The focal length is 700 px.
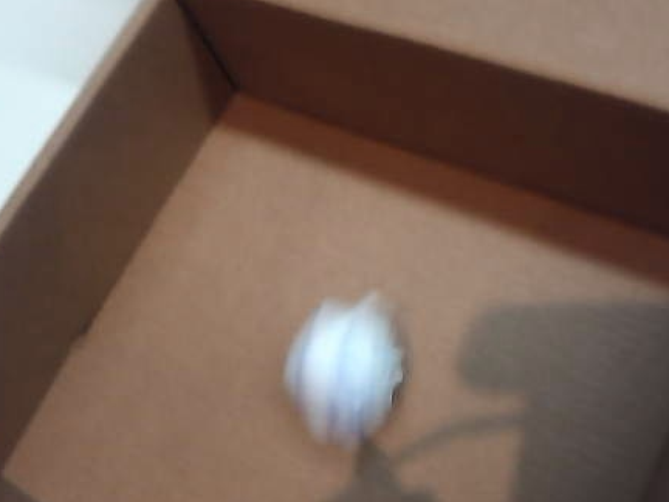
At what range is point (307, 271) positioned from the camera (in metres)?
0.254

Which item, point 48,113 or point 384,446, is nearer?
point 384,446

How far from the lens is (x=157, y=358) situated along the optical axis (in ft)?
0.840

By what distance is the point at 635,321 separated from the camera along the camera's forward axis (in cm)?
21.9

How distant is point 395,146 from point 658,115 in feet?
0.330

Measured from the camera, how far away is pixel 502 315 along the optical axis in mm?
230

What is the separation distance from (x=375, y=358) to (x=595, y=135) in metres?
0.091

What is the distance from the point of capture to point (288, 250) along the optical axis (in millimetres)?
259

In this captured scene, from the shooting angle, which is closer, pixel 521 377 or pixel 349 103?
pixel 521 377

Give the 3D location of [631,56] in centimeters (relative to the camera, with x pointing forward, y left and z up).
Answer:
(18.8, -7.8, 5.1)

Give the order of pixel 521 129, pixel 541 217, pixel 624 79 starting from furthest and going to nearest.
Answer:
pixel 541 217, pixel 521 129, pixel 624 79

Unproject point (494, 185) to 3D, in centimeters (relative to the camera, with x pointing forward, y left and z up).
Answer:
(24.8, -5.6, 2.3)

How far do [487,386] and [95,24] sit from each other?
0.240m

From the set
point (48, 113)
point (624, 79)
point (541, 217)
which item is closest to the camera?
point (624, 79)

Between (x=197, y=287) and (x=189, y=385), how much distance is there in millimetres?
37

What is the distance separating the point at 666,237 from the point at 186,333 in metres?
0.167

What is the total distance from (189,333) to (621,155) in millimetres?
156

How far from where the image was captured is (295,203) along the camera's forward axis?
0.266 metres

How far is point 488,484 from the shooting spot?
21.2 centimetres

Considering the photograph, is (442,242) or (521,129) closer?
(521,129)

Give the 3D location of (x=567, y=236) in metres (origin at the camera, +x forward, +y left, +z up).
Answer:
(0.235, -0.078, 0.005)

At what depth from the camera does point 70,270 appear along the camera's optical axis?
0.811 feet

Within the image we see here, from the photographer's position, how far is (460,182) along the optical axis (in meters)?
0.252
